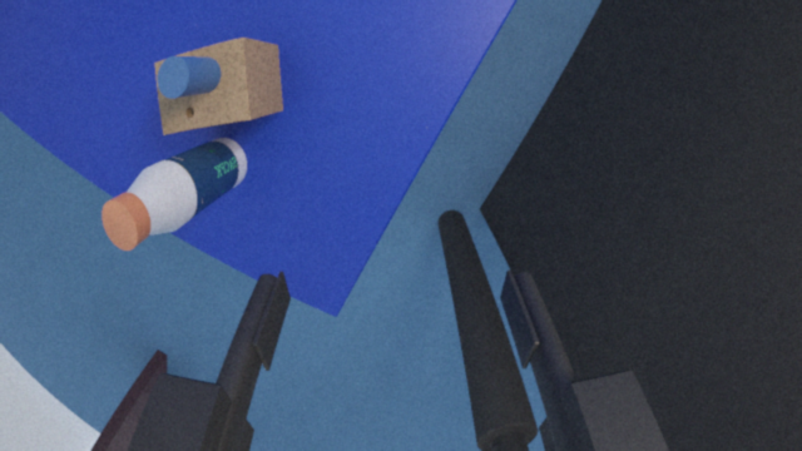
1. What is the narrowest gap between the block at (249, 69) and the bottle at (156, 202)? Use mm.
15mm.
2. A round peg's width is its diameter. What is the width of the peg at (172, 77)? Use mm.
24mm.
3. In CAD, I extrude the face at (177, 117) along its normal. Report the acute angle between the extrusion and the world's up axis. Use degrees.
0°.
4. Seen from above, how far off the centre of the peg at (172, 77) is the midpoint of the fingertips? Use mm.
145mm.
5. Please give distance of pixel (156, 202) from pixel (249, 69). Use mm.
97mm.
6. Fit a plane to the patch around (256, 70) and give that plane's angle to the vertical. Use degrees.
0°.
